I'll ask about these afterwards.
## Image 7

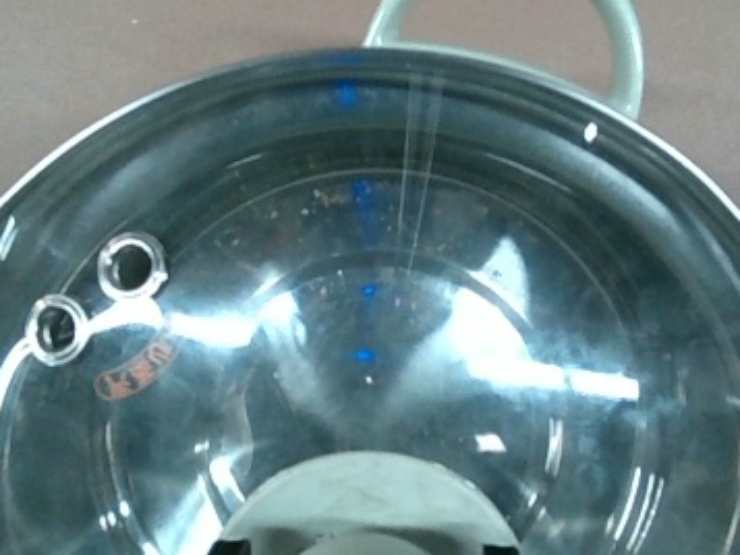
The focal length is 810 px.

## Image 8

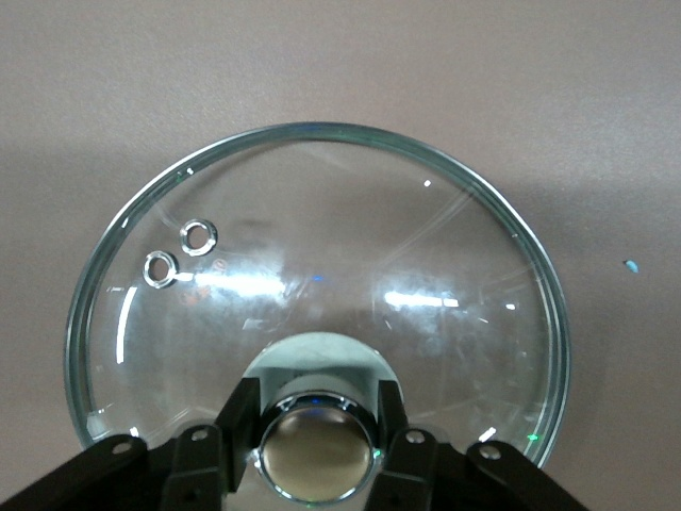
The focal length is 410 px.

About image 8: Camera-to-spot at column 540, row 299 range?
19.7 cm
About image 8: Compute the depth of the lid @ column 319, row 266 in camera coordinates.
20.0 cm
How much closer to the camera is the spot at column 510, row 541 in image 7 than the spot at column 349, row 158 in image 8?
2.8 cm
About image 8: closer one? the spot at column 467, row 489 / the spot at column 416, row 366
The spot at column 467, row 489
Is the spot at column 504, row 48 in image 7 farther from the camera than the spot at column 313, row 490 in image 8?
Yes
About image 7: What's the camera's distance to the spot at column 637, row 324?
20.5 cm
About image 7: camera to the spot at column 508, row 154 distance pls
19.4 cm
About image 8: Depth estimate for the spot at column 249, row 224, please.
19.8 cm
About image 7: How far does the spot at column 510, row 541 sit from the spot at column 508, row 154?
9.0 cm
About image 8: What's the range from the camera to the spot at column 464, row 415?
21.1 cm
